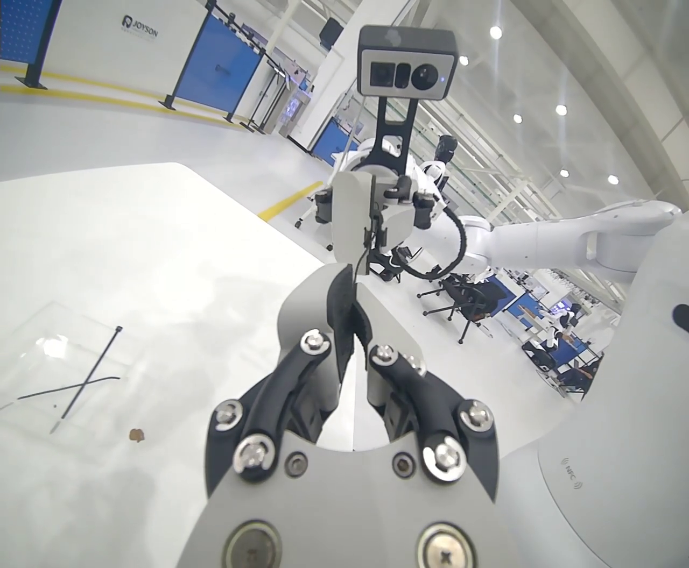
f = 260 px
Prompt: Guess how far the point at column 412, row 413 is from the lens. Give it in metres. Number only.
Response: 0.075

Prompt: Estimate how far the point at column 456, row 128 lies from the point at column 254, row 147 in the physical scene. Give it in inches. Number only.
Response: 155.4

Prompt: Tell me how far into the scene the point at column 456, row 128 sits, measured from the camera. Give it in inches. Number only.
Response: 198.8

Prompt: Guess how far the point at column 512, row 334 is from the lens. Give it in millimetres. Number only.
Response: 4685

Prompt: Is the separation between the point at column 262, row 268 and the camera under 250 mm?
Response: Nope.

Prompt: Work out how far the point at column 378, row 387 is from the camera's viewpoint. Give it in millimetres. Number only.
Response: 90

